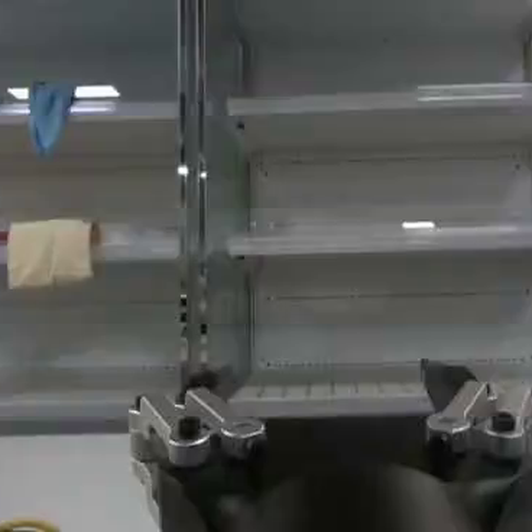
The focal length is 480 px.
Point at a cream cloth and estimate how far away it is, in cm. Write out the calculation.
Pixel: (48, 245)
Edges: (8, 256), (90, 250)
Span in pixels = √((90 − 8)² + (256 − 250)²) = 82 px
Actual span ≈ 19.2 cm
Distance from the camera = focal length × actual span / span in pixels = 480 × 19.2 / 82 = 112.4 cm
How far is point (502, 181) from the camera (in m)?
1.494
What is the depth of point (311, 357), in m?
1.463
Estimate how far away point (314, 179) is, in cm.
150.5
